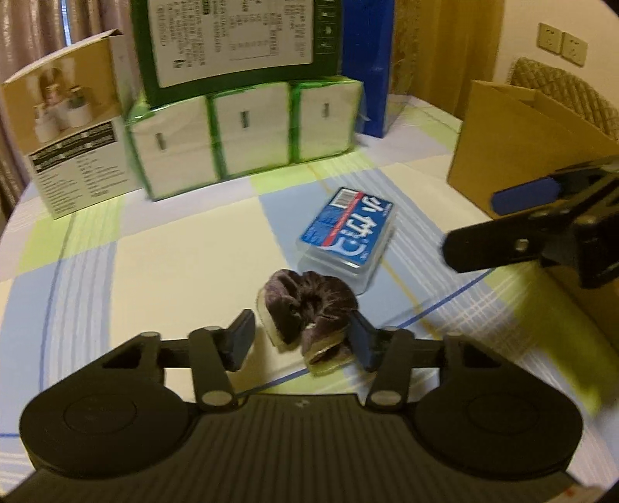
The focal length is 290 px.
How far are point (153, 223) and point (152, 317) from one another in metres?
0.11

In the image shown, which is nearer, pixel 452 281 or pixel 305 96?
pixel 452 281

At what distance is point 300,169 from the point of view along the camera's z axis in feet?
1.05

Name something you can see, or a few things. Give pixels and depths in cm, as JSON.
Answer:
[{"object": "brown velvet scrunchie", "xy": [310, 310], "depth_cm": 15.2}, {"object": "checked tablecloth", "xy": [155, 263], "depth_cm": 22.1}]

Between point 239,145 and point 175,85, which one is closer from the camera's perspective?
point 175,85

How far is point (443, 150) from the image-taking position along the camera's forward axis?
0.38 metres

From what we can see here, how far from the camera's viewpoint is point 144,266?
21.9 cm

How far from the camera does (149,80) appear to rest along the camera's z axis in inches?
7.90

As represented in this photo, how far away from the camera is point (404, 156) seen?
0.35 metres

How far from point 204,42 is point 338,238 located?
0.682ft

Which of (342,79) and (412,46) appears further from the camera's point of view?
(412,46)

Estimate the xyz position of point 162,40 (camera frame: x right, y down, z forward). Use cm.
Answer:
(-12.0, -17.7, 18.1)

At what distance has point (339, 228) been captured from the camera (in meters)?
0.21

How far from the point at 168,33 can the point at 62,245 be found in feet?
0.78

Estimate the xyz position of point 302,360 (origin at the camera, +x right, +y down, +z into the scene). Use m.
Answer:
(0.000, 0.071, 0.169)

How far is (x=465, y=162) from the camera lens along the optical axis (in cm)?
27.3

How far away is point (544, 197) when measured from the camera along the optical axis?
5.76 inches

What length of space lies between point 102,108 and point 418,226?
1.097 feet
